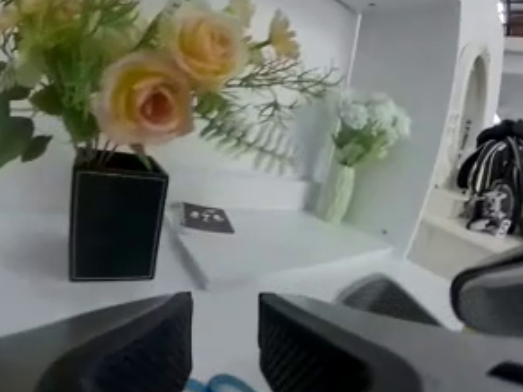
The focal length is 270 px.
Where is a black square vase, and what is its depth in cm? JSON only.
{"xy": [120, 197], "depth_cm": 23.6}
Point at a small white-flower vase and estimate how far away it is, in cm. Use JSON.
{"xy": [335, 197], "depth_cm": 53.1}
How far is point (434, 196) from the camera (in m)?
0.93
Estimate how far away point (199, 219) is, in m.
0.41
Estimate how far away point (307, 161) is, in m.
0.61
